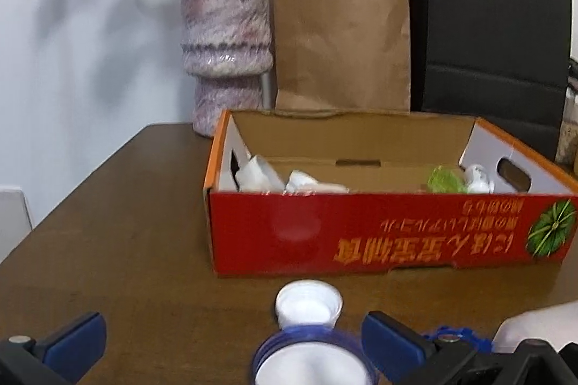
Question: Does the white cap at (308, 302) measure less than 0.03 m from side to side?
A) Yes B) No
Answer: B

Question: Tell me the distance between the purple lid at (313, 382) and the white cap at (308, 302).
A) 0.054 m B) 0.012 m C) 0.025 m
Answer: A

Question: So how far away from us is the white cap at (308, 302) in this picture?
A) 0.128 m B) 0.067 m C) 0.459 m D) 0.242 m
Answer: D

